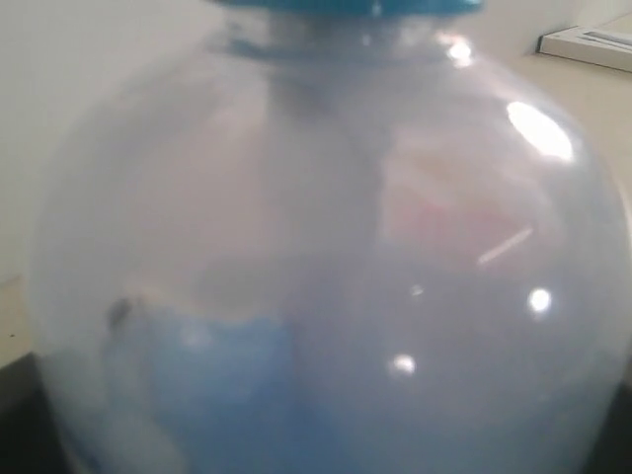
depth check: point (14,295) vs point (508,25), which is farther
Point (508,25)
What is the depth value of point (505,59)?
73 cm
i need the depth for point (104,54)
32 cm
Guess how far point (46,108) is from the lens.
30 cm
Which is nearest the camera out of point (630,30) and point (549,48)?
Point (549,48)
